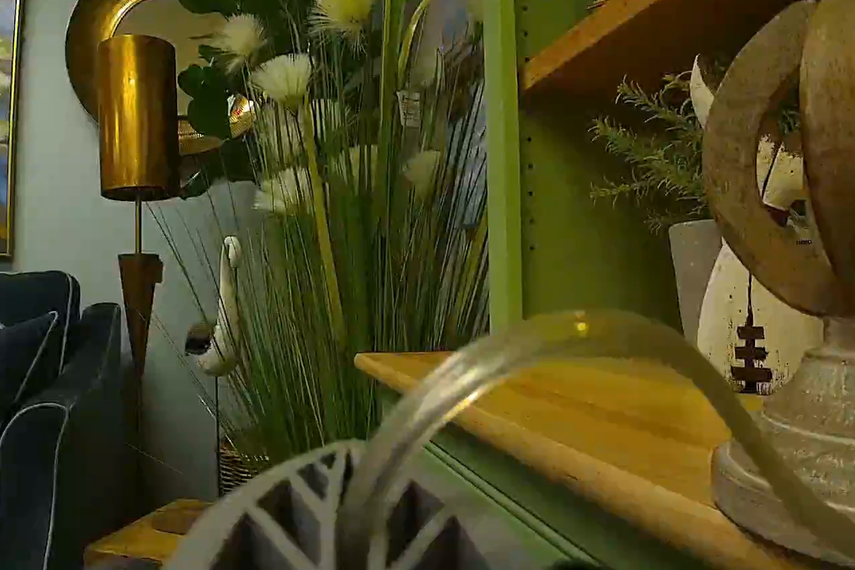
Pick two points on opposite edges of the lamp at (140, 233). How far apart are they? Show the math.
True span ≈ 89.0 cm
Endpoints: (135, 35), (144, 360)
Span in the image = √((144 − 135)² + (360 − 35)²) = 325 px
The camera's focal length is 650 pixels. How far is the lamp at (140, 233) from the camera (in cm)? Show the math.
Distance = focal length × true span / span in the image = 650 × 89.0 / 325 = 178.0 cm
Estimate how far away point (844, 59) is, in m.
0.143
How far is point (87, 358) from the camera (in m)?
1.744
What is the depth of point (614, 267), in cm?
75.6
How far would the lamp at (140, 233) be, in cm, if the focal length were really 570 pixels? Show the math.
Distance = focal length × true span / span in the image = 570 × 89.0 / 325 = 156.1 cm
